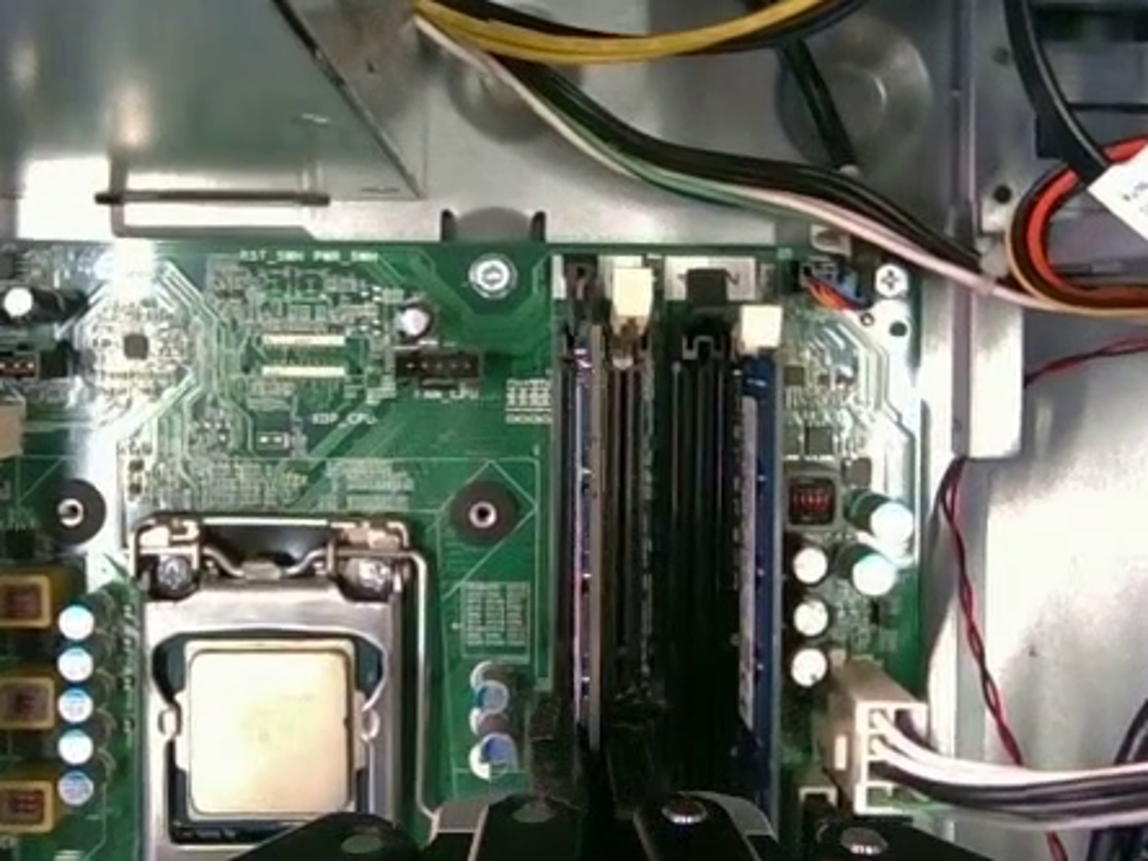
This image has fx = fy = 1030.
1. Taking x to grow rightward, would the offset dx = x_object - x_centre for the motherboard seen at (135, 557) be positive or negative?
Negative
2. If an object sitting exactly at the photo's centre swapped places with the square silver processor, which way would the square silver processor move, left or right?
Right
